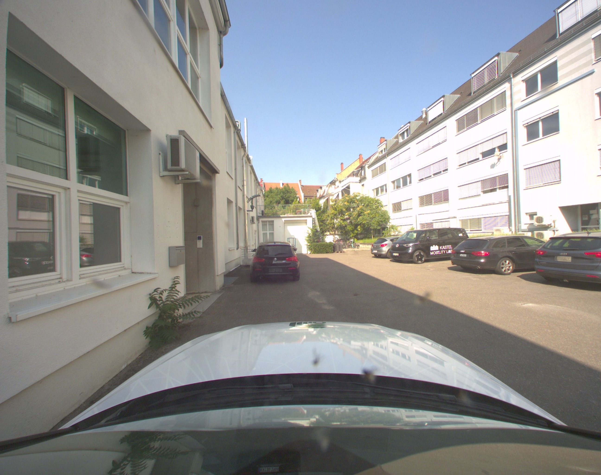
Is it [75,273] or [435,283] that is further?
[435,283]

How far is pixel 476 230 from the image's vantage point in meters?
21.4

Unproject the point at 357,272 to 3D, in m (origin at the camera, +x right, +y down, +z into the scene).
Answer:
(2.27, 1.53, 9.71)

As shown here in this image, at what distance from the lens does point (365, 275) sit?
8.79 metres

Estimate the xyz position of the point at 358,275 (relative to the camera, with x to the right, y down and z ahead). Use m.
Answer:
(2.13, 1.55, 8.89)

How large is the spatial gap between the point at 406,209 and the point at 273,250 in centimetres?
2486

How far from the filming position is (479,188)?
1899 centimetres

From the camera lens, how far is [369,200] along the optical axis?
3002cm

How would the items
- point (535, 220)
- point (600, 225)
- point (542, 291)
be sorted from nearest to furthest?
1. point (542, 291)
2. point (600, 225)
3. point (535, 220)

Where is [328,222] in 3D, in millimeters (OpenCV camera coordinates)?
(3257, -1823, 30369)

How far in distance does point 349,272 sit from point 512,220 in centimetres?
1508

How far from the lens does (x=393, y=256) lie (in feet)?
43.6

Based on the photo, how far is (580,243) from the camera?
6374mm

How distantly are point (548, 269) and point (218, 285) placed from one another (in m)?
9.44

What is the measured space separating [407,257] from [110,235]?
12.3 metres

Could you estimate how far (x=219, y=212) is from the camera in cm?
702

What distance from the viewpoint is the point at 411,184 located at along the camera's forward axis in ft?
89.5

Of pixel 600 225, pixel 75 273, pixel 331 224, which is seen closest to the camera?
pixel 75 273

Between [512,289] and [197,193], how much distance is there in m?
8.96

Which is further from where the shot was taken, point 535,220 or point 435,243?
point 535,220

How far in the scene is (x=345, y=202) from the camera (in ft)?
101

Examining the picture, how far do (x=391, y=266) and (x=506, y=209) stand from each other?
1259cm

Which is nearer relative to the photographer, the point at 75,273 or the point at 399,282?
the point at 75,273
